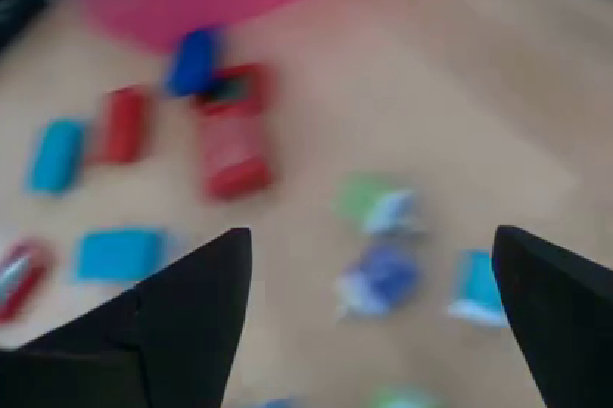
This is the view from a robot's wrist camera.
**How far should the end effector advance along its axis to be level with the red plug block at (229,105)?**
235 mm or so.

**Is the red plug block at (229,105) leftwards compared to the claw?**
yes

